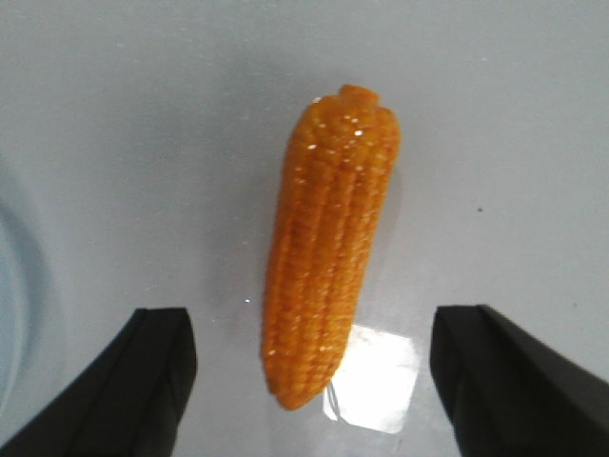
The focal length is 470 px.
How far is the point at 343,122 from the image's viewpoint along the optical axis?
178 mm

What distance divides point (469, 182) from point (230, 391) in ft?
0.499

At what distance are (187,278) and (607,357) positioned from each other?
8.04 inches

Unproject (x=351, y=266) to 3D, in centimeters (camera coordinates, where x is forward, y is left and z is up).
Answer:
(18.5, -2.0, -1.9)

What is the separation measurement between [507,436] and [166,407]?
0.060 metres

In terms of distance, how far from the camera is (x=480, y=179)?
0.222 metres

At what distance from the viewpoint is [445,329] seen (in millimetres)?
103

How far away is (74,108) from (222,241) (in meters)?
0.093

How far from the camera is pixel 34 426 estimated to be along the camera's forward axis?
0.073 meters

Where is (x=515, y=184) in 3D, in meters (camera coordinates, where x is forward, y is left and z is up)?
(0.222, -0.101, 0.016)

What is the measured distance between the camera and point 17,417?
229mm

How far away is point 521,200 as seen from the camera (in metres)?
0.222

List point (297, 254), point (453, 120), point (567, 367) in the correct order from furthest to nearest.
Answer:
point (453, 120)
point (297, 254)
point (567, 367)

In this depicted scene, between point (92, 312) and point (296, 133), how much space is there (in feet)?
0.435

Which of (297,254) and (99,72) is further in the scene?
(99,72)

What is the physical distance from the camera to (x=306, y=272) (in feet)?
0.602

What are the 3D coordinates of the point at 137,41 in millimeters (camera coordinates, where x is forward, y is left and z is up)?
(221, 77, 82)

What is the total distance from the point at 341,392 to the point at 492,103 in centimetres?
15.5

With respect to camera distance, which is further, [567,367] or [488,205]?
[488,205]

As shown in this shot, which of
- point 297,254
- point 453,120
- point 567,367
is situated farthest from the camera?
point 453,120

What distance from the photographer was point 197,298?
22.6 centimetres

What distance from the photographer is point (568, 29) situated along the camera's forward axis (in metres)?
0.218
